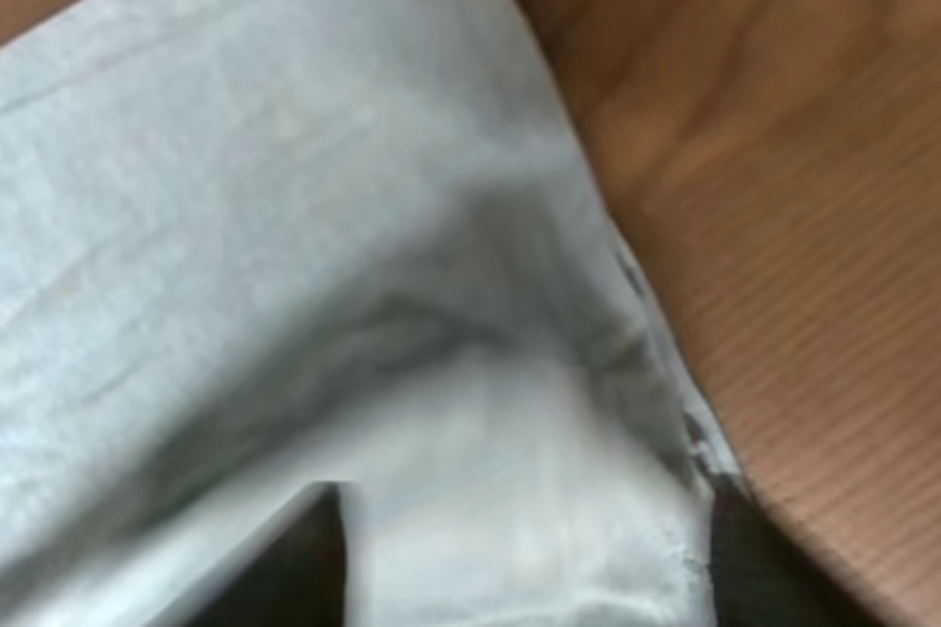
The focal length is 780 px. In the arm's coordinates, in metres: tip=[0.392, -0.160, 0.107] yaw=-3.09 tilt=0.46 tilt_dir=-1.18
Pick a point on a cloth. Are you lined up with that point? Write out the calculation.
Cloth: at (211, 269)
Where the gripper would land: (594, 390)
Error right in the image ≈ -0.112 m
Error up in the image ≈ 0.032 m
Image right, in the arm's axes = (cos(yaw), sin(yaw)) = (cos(-3.09), sin(-3.09)) = (-0.999, -0.052)
Image up, in the arm's axes = (-sin(yaw), cos(yaw)) = (0.052, -0.999)
Move = error right × image right + error up × image up = -0.112 × (-0.999, -0.052) + 0.032 × (0.052, -0.999) = (0.114, -0.026) m
New position = tip + move = (0.392, -0.160) + (0.114, -0.026) = (0.506, -0.186) m
Length of the move = √(0.114² + (-0.026)²) = 0.117 m
Lined up (within 0.02 m)? 0.117 ≥ 0.02, so no
